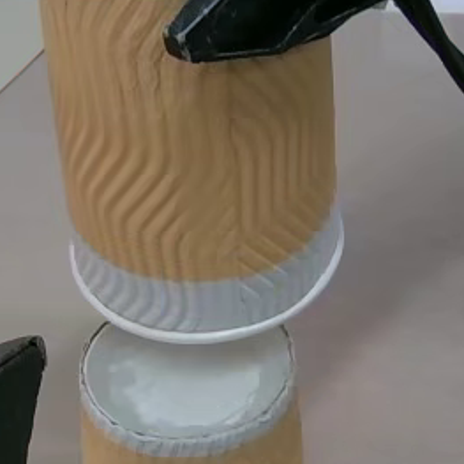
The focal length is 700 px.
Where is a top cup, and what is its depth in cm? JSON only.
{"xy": [200, 166], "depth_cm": 12.2}
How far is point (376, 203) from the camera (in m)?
0.368
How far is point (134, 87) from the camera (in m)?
0.113
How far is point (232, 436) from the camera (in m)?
0.151
